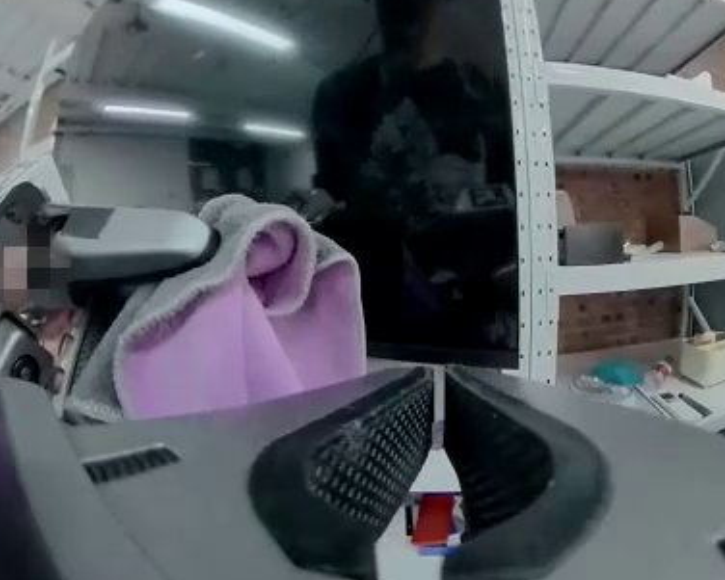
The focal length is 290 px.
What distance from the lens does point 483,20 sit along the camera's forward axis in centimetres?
14.2

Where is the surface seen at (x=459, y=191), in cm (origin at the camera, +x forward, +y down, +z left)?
(18.5, -6.7, -6.6)

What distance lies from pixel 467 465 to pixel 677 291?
1.62 meters

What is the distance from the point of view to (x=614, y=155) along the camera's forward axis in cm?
81.7

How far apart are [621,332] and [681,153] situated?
0.86 m

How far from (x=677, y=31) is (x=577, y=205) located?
32.90 inches

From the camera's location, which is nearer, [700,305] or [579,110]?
[579,110]

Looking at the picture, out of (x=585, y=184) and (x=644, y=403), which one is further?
(x=585, y=184)

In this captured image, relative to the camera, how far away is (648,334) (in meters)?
0.98

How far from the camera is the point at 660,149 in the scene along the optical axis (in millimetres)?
675

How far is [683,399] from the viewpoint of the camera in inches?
21.23

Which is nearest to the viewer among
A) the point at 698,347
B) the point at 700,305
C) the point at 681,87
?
the point at 681,87

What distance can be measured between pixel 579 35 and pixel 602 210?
2.444 feet

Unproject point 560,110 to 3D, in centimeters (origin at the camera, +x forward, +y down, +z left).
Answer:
(54.2, -45.3, -49.9)

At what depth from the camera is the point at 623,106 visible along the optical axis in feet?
1.45

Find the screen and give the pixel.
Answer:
(394, 112)

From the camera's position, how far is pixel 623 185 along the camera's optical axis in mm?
884

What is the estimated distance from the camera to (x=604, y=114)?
0.51 m

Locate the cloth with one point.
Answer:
(232,313)
